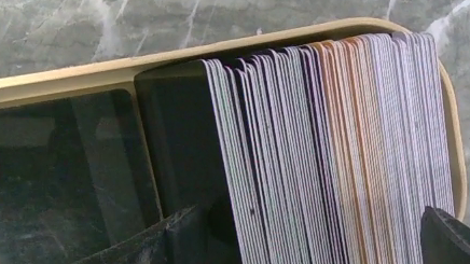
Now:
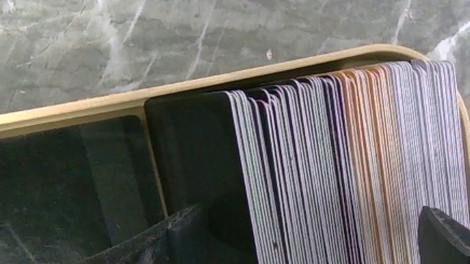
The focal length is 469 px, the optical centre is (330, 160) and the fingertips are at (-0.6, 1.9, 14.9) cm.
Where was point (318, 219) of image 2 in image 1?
[297, 190]
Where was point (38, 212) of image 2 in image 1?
[31, 181]
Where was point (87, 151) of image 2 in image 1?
[79, 123]
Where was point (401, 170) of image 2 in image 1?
[381, 142]
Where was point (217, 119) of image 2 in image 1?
[197, 89]
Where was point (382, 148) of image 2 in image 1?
[360, 118]
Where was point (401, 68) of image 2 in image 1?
[380, 40]
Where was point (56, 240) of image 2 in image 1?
[48, 209]
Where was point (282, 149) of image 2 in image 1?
[259, 116]
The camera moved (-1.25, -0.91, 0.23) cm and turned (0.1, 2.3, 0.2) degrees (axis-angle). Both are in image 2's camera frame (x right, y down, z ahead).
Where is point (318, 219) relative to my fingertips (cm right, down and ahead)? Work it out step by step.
In image 1: (297, 190)
Lens distortion: small
With the camera's turn undone = (297, 190) rotated by (-0.1, -2.3, -0.2) degrees = (278, 191)
Disparity in x = 278 - 318 = -40 px
Pixels from centre = 278 - 330 = -52 px
Depth = (focal length * move right - pixels from centre * move ahead) / disparity = (469 * (-1.25) - (-52) * 0.23) / (-40) = (-586.25 - (-11.96)) / (-40) = -574.29 / (-40) = 14.4 cm
Right of the camera = (x - centre x) * depth / focal length = (318 - 330) * 14.4 / 469 = -0.4 cm
Down from the camera = (y - centre y) * depth / focal length = (219 - 160) * 14.4 / 469 = 1.8 cm
From the fingertips = (right, down, depth) - fingertips = (-0.4, 1.8, 14.4) - (-0.6, 1.9, 14.9) = (0.2, -0.1, -0.5) cm
Between the fingers? yes
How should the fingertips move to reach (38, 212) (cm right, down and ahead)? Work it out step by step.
In image 1: (31, 181)
Lens distortion: small
With the camera's turn undone = (31, 181) rotated by (-0.1, -2.3, -0.2) degrees = (4, 184)
Disparity in x = 4 - 38 = -34 px
Pixels from centre = 4 - 330 = -326 px
Depth = (focal length * move right - pixels from centre * move ahead) / disparity = (469 * (-1.25) - (-326) * 0.23) / (-34) = (-586.25 - (-74.98)) / (-34) = -511.27 / (-34) = 15.0 cm
Right of the camera: about -9.5 cm
Down from the camera: about 1.7 cm
From the fingertips = (right, down, depth) - fingertips = (-9.5, 1.7, 15.0) - (-0.6, 1.9, 14.9) = (-8.9, -0.2, 0.1) cm
Between the fingers? no
